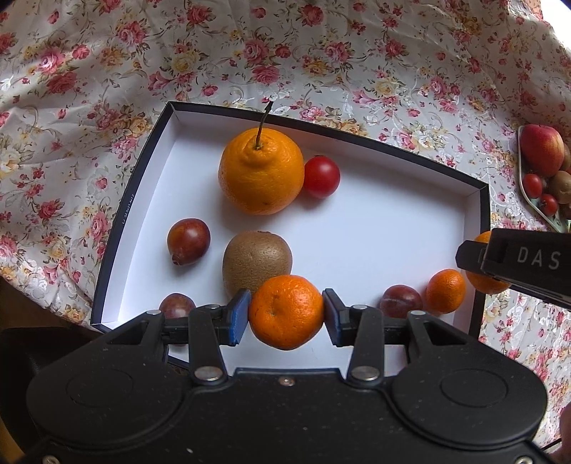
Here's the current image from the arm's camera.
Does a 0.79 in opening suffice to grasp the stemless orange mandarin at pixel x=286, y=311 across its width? no
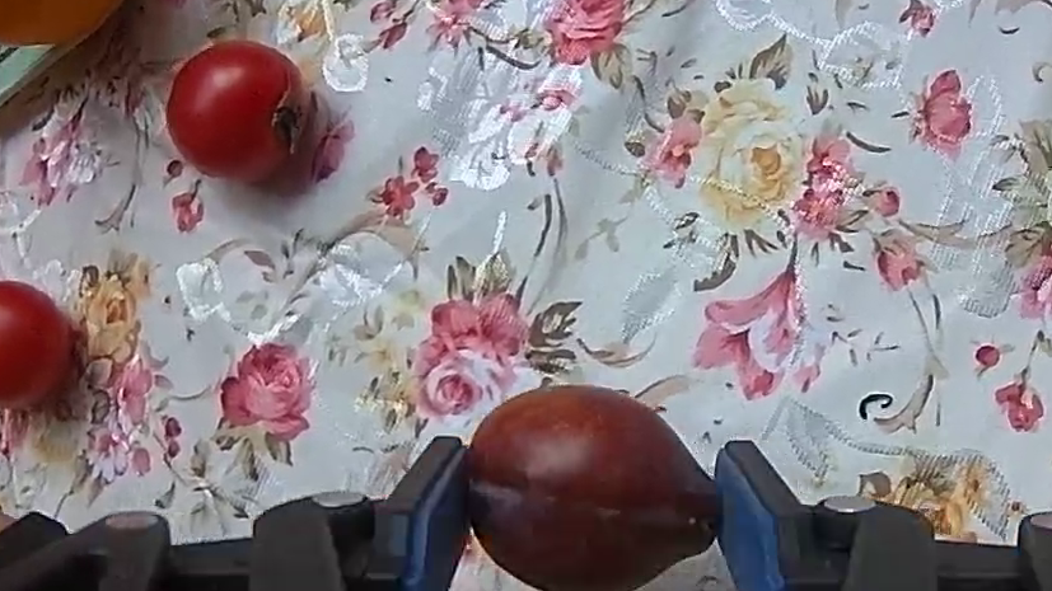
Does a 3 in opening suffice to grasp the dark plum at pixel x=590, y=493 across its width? yes
